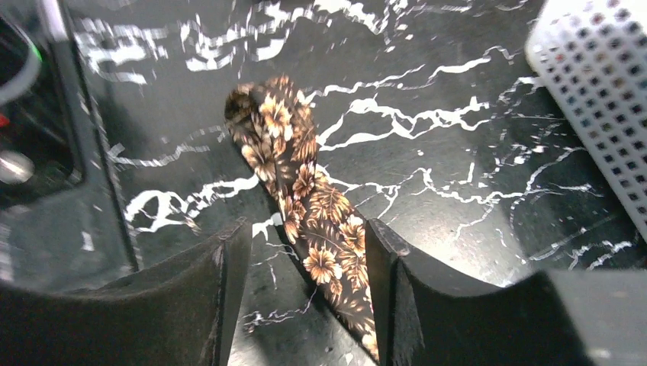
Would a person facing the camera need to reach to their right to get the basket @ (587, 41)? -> no
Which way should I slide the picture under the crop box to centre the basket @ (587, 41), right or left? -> left
